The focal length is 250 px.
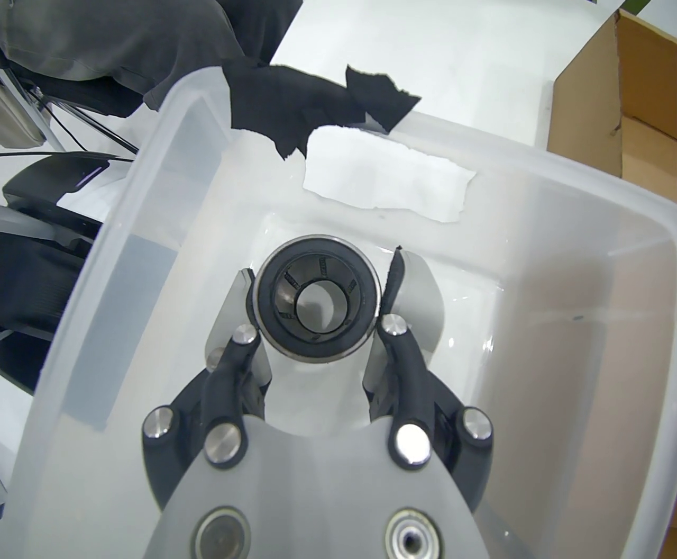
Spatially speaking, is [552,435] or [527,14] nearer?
[552,435]

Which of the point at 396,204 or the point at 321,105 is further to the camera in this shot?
the point at 396,204

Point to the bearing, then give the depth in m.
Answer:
(318, 347), 0.099 m

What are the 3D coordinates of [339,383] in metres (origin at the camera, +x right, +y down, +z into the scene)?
(0.006, 0.073, 0.160)

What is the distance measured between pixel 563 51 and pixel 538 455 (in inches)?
12.76

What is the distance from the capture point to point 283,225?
18.0 cm

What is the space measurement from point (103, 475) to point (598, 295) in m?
0.30

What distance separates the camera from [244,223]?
0.589 feet

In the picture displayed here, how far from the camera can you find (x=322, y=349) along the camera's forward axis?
9.9cm

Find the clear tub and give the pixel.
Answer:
[528,175]

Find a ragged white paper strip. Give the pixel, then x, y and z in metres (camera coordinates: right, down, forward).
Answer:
(385, 179), at (0.025, -0.039, 0.111)

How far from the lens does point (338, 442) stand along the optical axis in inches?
2.28

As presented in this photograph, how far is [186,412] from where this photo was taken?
7.2 cm

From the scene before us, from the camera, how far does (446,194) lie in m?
0.11

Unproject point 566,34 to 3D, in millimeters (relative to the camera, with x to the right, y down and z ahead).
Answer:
(229, -223, 207)

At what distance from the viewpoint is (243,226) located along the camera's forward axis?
0.588ft

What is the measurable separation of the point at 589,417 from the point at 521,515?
0.180ft

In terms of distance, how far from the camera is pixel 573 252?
111 millimetres

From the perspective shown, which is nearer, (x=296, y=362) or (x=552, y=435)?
(x=552, y=435)

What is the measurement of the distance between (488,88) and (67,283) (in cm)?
68.9
